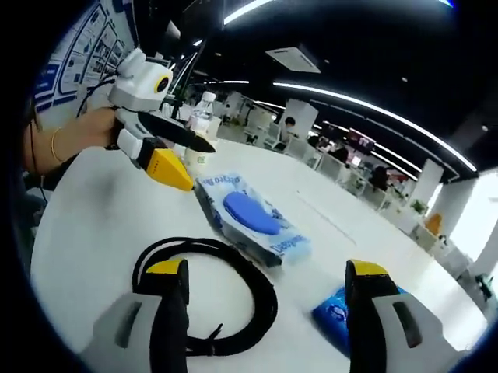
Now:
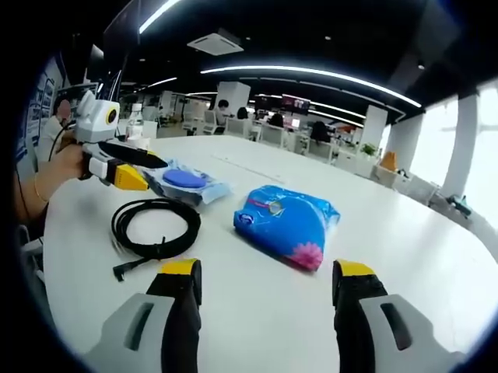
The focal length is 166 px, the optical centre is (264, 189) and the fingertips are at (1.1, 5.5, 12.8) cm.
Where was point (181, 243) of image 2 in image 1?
[242, 338]
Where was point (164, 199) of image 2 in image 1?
[218, 241]
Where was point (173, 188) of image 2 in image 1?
[238, 231]
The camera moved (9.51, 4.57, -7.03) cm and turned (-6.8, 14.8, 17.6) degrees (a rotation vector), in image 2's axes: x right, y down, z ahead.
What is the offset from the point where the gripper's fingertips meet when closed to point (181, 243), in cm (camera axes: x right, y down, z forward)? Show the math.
In image 1: (242, 338)
Lens distortion: too large to triangulate
Depth ≈ 17.3 cm
Right of the camera ≈ -9.9 cm
Down from the camera ≈ 6.5 cm
From the fingertips = (right, down, depth) - fingertips = (-9.9, 6.5, 17.3) - (1.1, 5.5, 12.8) = (-11.0, 1.0, 4.5) cm
Is that point where the fingertips would close? no
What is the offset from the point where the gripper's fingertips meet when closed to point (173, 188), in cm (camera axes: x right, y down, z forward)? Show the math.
In image 1: (238, 231)
Lens distortion: noticeable, but triangulation still works here
Without the rotation = (238, 231) rotated by (6.8, -14.8, -17.6) degrees = (205, 226)
Shift in y = 226 - 188 = 38 px
Pixels from centre = 226 - 189 = 37 px
Depth = (focal length · move down - pixels from centre · move ahead) / shift = (166 · 4.57 - 37 · (-7.03)) / 38 = (758.62 - (-260.11)) / 38 = 1018.73 / 38 = 26.8 cm
Right of the camera ≈ -16.6 cm
Down from the camera ≈ -0.1 cm
From the fingertips = (right, down, depth) - fingertips = (-16.6, -0.1, 26.8) - (1.1, 5.5, 12.8) = (-17.7, -5.6, 14.0) cm
Is that point where the fingertips would close? no
